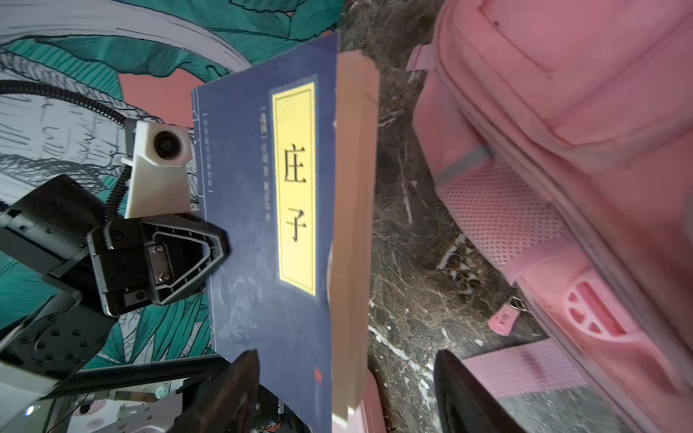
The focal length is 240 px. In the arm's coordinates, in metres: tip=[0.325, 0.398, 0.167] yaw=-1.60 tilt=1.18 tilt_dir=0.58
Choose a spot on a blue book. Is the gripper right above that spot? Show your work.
Blue book: at (263, 113)
Spot straight below the gripper: (500, 348)
Gap right in the image ~ -0.016 m
Gap up in the image ~ 0.110 m
Image right, in the arm's axes = (cos(yaw), sin(yaw)) = (cos(-1.60), sin(-1.60)) = (-0.029, -1.000)
Image up, in the arm's axes = (-sin(yaw), cos(yaw)) = (1.000, -0.029)
Move = gap right * image right + gap up * image up = -0.016 * (-0.029, -1.000) + 0.110 * (1.000, -0.029) = (0.110, 0.013) m
New position = tip + move = (0.325, 0.398) + (0.110, 0.013) = (0.435, 0.411) m
Distance to move = sqrt(0.110**2 + 0.013**2) = 0.111 m
Lined up (within 0.02 m)? 0.111 >= 0.02, so no
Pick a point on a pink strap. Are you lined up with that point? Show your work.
Pink strap: at (532, 367)
Spot straight below the gripper: (500, 348)
Gap right in the image ~ 0.016 m
Gap up in the image ~ -0.011 m
Image right, in the arm's axes = (cos(yaw), sin(yaw)) = (cos(-1.60), sin(-1.60)) = (-0.029, -1.000)
Image up, in the arm's axes = (-sin(yaw), cos(yaw)) = (1.000, -0.029)
Move = gap right * image right + gap up * image up = 0.016 * (-0.029, -1.000) + (-0.011) * (1.000, -0.029) = (-0.011, -0.016) m
New position = tip + move = (0.325, 0.398) + (-0.011, -0.016) = (0.314, 0.382) m
Distance to move = sqrt((-0.011)**2 + (-0.016)**2) = 0.019 m
Lined up (within 0.02 m)? 0.019 < 0.02, so yes
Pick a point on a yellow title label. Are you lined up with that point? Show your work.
Yellow title label: at (292, 103)
Spot straight below the gripper: (500, 348)
Gap right in the image ~ 0.003 m
Gap up in the image ~ 0.104 m
Image right, in the arm's axes = (cos(yaw), sin(yaw)) = (cos(-1.60), sin(-1.60)) = (-0.029, -1.000)
Image up, in the arm's axes = (-sin(yaw), cos(yaw)) = (1.000, -0.029)
Move = gap right * image right + gap up * image up = 0.003 * (-0.029, -1.000) + 0.104 * (1.000, -0.029) = (0.104, -0.006) m
New position = tip + move = (0.325, 0.398) + (0.104, -0.006) = (0.429, 0.392) m
Distance to move = sqrt(0.104**2 + (-0.006)**2) = 0.104 m
Lined up (within 0.02 m)? 0.104 >= 0.02, so no
